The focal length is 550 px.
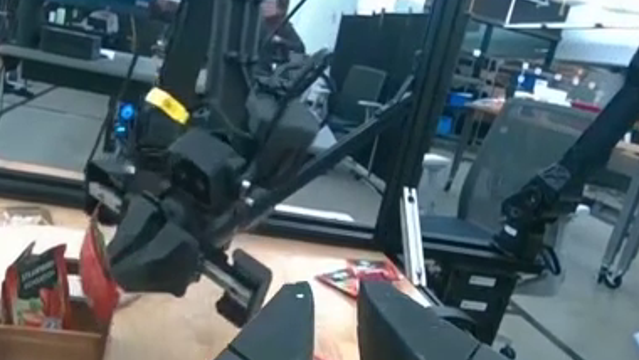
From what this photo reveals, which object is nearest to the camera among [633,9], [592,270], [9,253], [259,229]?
[9,253]

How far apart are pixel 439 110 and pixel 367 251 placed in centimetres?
23.3

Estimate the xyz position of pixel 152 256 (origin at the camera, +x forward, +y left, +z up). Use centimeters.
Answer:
(38.6, 12.2, -5.6)

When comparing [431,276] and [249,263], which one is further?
[431,276]

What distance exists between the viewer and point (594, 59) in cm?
480.4

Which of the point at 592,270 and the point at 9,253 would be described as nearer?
the point at 9,253

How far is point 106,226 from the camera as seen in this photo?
0.46 meters

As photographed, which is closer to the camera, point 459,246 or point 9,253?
point 9,253

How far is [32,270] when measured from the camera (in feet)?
1.18

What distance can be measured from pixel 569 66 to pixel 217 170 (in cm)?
498.6

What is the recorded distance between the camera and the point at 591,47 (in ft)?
15.81

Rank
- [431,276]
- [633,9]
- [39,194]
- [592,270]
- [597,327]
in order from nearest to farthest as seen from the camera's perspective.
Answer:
1. [39,194]
2. [431,276]
3. [597,327]
4. [592,270]
5. [633,9]

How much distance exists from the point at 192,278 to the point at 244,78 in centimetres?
16.8

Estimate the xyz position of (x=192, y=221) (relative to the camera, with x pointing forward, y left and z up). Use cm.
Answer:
(41.4, 9.9, -3.2)

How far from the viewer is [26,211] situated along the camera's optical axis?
0.64 m

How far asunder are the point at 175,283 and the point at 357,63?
488.0cm

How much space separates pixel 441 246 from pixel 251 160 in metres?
0.50

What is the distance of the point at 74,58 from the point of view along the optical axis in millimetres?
1171

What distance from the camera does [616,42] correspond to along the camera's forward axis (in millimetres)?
4739

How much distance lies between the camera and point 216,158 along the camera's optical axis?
1.322ft

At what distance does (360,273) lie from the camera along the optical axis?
0.71 meters

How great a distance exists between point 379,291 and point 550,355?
8.773 feet

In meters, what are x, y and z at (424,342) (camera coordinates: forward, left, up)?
(0.076, -0.014, -0.023)
